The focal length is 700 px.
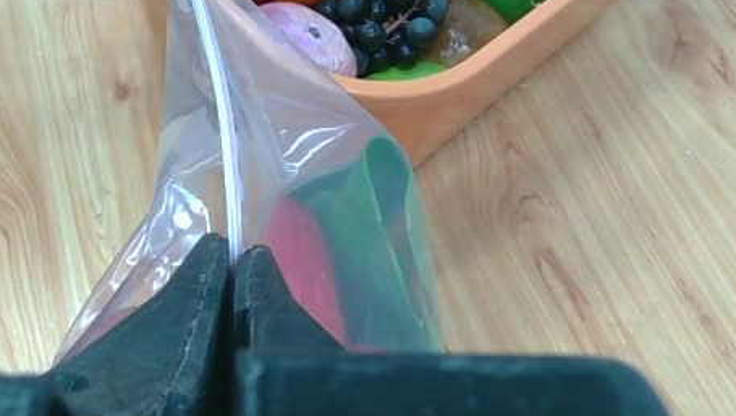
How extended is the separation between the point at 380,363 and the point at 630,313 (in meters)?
0.480

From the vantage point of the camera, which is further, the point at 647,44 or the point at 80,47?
the point at 647,44

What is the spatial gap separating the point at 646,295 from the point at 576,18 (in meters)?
0.186

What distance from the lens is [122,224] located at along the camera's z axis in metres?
0.450

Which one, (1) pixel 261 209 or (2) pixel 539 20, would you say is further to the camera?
(2) pixel 539 20

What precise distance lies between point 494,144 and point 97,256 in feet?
0.950

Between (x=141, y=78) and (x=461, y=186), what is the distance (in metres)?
0.248

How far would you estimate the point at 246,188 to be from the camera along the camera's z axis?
16.0 centimetres

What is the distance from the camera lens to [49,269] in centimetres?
43.0

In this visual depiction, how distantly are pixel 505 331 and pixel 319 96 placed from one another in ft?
0.989

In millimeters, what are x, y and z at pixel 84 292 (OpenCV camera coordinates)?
(-182, 54, 428)

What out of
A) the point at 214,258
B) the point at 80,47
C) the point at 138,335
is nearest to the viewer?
the point at 138,335

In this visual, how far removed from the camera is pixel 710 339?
0.483m

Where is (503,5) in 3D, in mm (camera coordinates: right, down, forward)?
(94, -143, 502)

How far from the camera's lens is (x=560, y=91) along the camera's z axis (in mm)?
549

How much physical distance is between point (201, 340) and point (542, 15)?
0.308m

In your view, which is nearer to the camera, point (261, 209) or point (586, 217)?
point (261, 209)

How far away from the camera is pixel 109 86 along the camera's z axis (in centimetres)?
49.2

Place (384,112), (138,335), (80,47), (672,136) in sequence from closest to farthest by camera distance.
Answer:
(138,335) < (384,112) < (80,47) < (672,136)

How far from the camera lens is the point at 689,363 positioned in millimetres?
474

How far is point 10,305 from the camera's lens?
1.367ft

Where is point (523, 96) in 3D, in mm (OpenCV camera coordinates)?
(114, -85, 542)

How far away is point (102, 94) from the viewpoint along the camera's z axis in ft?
1.603
